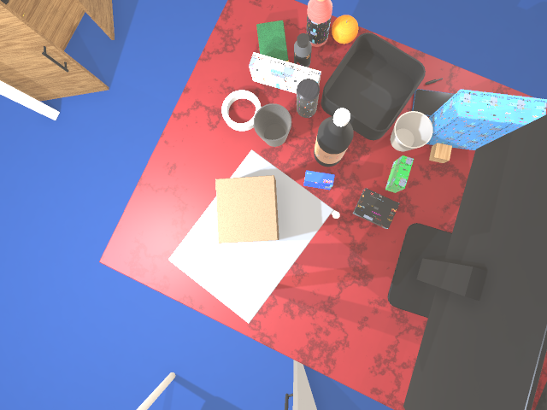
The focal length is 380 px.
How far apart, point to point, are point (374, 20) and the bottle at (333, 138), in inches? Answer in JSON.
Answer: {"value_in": 48}
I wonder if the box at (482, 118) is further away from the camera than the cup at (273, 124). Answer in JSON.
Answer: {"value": false}
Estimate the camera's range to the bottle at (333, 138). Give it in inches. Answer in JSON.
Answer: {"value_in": 30}
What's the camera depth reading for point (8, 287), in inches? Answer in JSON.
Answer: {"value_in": 67}
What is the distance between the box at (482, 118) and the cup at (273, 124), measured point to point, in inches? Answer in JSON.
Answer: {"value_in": 19}
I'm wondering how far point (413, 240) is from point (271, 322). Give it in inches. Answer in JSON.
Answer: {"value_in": 16}
